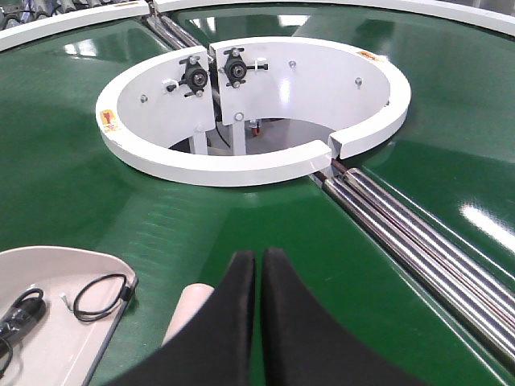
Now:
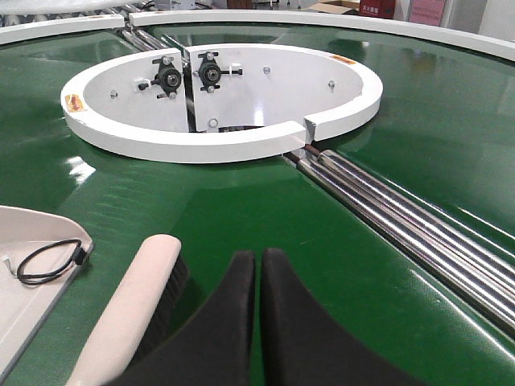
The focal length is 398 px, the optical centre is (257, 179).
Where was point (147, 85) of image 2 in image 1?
[175, 86]
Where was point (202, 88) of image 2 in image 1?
[228, 83]
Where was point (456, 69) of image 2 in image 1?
[489, 60]
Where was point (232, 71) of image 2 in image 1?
[257, 67]
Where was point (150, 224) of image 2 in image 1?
[186, 256]
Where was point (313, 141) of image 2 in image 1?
[338, 158]
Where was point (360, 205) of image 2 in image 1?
[384, 234]
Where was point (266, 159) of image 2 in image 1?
[293, 180]
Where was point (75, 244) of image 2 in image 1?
[121, 280]
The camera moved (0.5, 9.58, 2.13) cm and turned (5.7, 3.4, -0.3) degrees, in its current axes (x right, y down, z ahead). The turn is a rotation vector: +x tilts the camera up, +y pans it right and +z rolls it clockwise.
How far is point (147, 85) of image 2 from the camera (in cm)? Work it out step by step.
In image 1: (175, 86)
Lens distortion: small
With the camera's turn undone = (175, 86) rotated by (-5.7, -3.4, 0.3) degrees = (152, 125)
Disparity in y = 125 − 85 = 40 px
Pixels from centre = 125 − 179 = -54 px
Depth = (focal length × move down − pixels from centre × move ahead) / disparity = (398 × 9.58 − (-54) × 2.13) / 40 = (3812.84 − (-115.02)) / 40 = 3927.86 / 40 = 98.2 cm
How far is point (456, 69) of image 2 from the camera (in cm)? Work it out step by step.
In image 1: (489, 60)
Lens distortion: small
With the camera's turn undone = (489, 60) rotated by (-5.7, -3.4, 0.3) degrees = (454, 106)
Disparity in y = 106 − 69 = 37 px
Pixels from centre = 106 − 179 = -73 px
Depth = (focal length × move down − pixels from centre × move ahead) / disparity = (398 × 9.58 − (-73) × 2.13) / 37 = (3812.84 − (-155.49)) / 37 = 3968.33 / 37 = 107.3 cm
